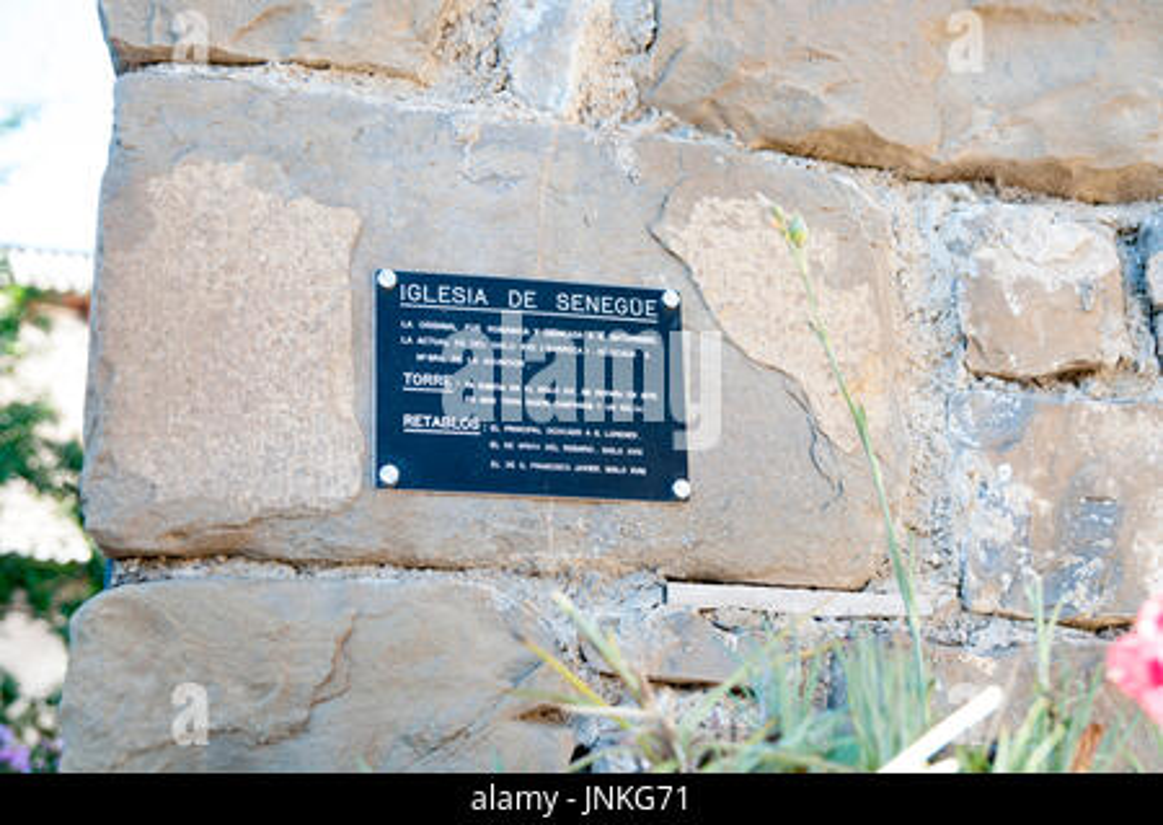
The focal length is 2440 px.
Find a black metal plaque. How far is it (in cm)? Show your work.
Pixel: (528, 389)
Endpoints: (376, 365), (681, 409)
Size in pixels = √((681 - 376)² + (409 - 365)²) = 308 px
Physical size ≈ 29.9 cm
Depth = focal length × physical size / size in pixels = 2440 × 29.9 / 308 = 236.9 cm
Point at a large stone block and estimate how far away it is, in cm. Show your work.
Pixel: (448, 195)
Endpoints: (99, 288), (905, 389)
Size in pixels = √((905 - 99)² + (389 - 288)²) = 812 px
Physical size ≈ 79.1 cm
Depth = focal length × physical size / size in pixels = 2440 × 79.1 / 812 = 237.7 cm
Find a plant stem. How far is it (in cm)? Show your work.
Pixel: (872, 459)
Endpoints: (784, 226), (923, 681)
Size in pixels = √((923 - 784)² + (681 - 226)²) = 476 px
Physical size ≈ 38.3 cm
Depth = focal length × physical size / size in pixels = 2440 × 38.3 / 476 = 196.3 cm
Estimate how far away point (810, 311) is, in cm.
250.2
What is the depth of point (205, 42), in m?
2.442
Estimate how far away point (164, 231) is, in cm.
233.5
